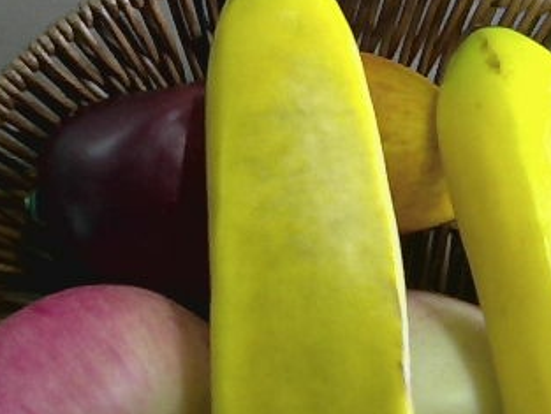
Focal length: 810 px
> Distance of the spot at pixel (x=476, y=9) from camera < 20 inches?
Yes
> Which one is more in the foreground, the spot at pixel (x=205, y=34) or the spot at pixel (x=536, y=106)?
The spot at pixel (x=536, y=106)
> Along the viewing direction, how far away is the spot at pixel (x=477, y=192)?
Approx. 7.4 inches
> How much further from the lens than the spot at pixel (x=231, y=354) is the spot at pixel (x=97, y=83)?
Approx. 2.9 inches
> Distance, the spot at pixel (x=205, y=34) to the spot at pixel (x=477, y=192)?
Approx. 3.7 inches
